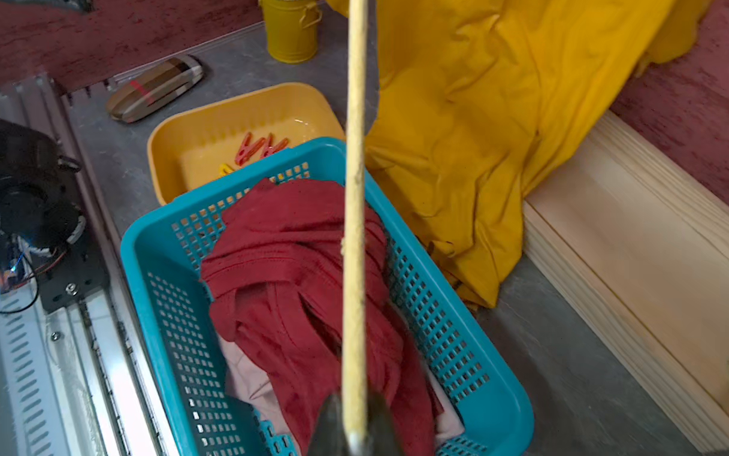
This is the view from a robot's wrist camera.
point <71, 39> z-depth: 62.4 centimeters
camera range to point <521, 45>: 51.2 centimeters
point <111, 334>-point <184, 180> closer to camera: point <111, 334>
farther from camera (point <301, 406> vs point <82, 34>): point <82, 34>
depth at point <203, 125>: 55.5 centimeters
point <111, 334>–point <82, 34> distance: 48.0 centimeters
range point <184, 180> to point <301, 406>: 34.8 centimeters
